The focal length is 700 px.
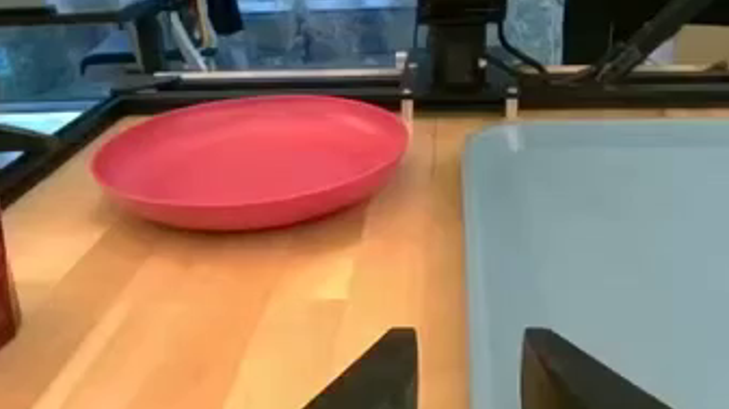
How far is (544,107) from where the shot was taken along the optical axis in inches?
28.69

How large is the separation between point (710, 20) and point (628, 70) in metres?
0.364

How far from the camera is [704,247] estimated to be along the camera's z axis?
0.448m

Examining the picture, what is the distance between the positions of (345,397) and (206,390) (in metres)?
0.292

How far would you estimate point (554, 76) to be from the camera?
29.87 inches

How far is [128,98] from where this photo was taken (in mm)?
787

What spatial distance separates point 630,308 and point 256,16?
333.7 cm

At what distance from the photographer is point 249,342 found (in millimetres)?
386

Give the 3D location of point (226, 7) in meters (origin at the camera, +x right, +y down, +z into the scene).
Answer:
(-0.612, -0.875, 3.204)

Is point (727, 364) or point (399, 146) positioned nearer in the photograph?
point (727, 364)

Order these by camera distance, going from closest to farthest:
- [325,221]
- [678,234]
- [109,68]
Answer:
[678,234], [325,221], [109,68]

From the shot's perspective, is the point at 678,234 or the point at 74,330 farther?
the point at 678,234

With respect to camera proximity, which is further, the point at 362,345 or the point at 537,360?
the point at 362,345

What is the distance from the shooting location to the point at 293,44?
3.536 m

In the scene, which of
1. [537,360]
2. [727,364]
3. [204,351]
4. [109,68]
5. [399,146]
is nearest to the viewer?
[537,360]

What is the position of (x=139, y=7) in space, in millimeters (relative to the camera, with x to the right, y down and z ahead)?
(-632, -554, 2037)

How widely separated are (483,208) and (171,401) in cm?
26.9

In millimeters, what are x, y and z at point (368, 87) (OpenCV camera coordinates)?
(6, -133, 810)

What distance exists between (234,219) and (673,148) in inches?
15.21

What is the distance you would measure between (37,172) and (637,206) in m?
0.499

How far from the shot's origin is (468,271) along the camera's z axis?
413mm

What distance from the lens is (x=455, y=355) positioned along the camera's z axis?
36.5 centimetres

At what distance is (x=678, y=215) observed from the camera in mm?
492
